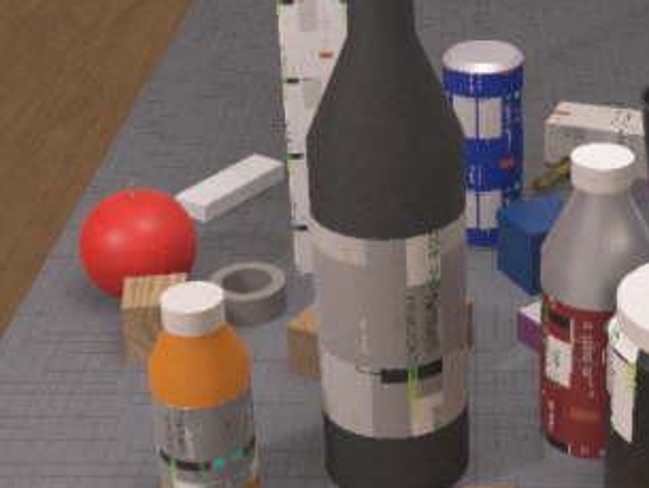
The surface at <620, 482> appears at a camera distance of 0.668 meters.
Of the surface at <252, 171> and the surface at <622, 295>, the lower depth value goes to the surface at <622, 295>.
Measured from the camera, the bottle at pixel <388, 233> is 0.664 meters away.
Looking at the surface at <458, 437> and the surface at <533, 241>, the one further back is the surface at <533, 241>.
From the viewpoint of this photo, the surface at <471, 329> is 0.854 meters away.
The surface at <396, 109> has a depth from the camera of 0.647 meters.
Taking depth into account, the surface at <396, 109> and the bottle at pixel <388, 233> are 0.058 meters apart.
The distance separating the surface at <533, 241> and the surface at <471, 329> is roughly 0.077 meters.
